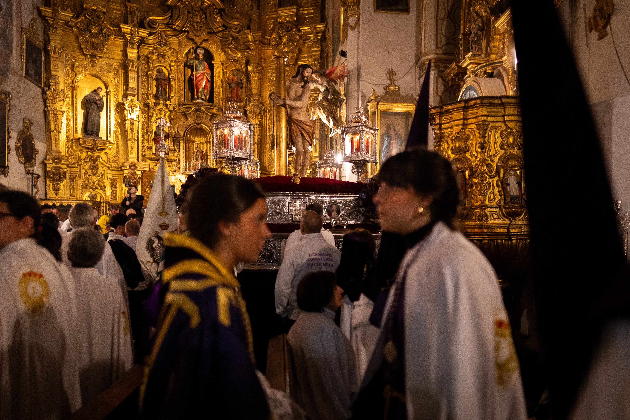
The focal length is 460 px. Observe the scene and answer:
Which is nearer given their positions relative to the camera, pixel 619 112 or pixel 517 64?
pixel 517 64

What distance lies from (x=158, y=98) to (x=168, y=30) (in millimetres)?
2880

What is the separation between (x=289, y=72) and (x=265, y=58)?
137cm

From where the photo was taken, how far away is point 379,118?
38.8 ft

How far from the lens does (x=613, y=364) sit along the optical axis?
167 centimetres

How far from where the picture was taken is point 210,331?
4.84ft

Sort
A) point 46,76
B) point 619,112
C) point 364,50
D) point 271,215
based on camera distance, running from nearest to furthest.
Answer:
1. point 619,112
2. point 271,215
3. point 364,50
4. point 46,76

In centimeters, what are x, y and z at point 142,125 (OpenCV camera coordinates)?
(-691, -339, 1855)

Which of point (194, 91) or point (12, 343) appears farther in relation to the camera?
point (194, 91)

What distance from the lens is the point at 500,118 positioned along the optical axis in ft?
20.2

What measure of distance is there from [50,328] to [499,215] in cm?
532

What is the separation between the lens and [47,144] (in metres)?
16.8

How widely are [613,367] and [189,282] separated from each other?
153 centimetres

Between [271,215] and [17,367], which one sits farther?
[271,215]

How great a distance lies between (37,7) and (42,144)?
16.2ft

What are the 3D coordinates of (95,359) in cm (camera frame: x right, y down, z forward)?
(-163, 111, 346)

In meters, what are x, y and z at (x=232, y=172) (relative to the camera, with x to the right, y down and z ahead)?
(-1.90, -0.86, 10.62)

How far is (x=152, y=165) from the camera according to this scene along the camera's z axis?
18500 millimetres

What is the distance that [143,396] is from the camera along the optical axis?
150 centimetres

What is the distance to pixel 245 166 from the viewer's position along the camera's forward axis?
11.4 meters

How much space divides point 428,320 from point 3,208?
2442mm

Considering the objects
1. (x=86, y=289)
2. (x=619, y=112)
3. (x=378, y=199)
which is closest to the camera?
(x=378, y=199)

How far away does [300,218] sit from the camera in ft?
25.5
